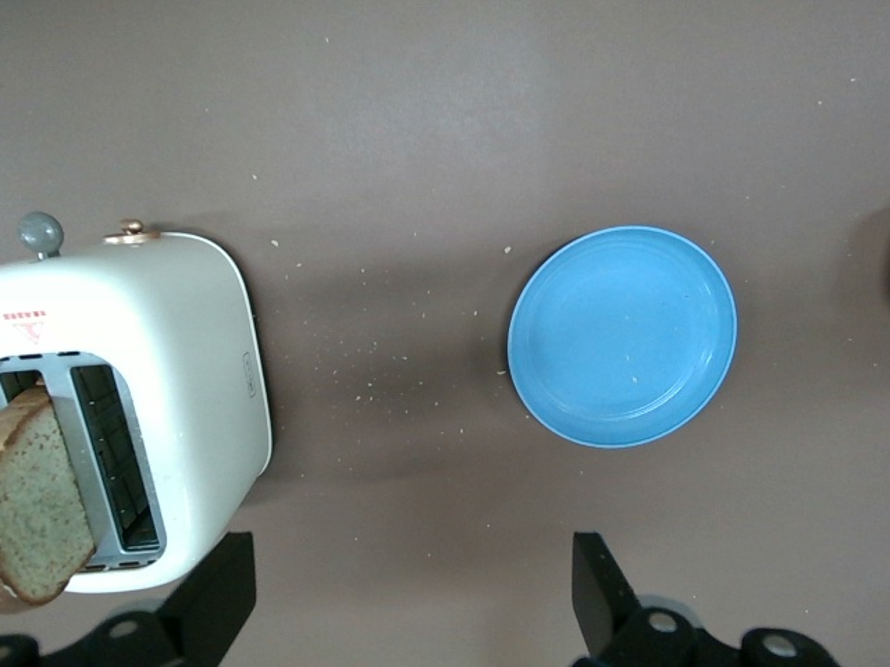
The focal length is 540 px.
If one arm comes in from the left edge of the photo and another from the right, which arm is nearer to the blue plate near (622, 336), right or left?
A) right B) left
A)
If the robot turns its camera a little to the left, does the toaster move toward the middle of the view?
A) no B) yes
B)
